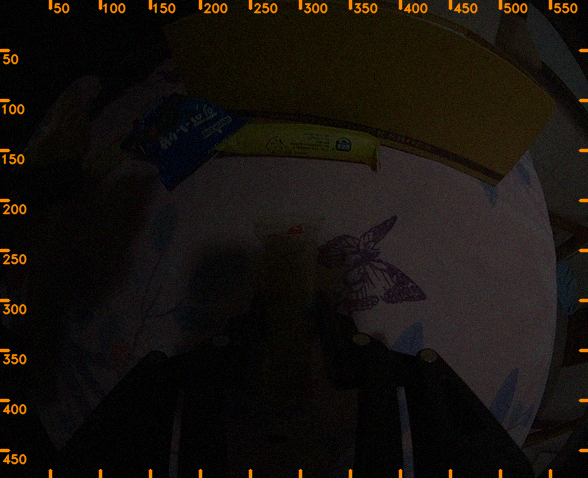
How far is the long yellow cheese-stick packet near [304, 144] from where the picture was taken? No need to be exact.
6 inches

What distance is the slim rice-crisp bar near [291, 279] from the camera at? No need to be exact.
4 inches

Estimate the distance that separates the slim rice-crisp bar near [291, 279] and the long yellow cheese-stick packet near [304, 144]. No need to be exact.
4 inches

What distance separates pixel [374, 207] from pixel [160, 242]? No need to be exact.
6 inches

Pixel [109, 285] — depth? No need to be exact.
6 inches

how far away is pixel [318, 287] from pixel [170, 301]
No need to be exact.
4 inches

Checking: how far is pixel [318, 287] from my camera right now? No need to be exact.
5 inches

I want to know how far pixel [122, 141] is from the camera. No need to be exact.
7 inches

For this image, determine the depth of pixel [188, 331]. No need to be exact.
5 inches

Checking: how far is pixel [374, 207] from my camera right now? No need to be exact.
6 inches

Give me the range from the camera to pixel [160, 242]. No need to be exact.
6 inches

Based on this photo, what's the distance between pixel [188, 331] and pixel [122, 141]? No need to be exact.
8 inches

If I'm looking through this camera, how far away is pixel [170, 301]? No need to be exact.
5 inches

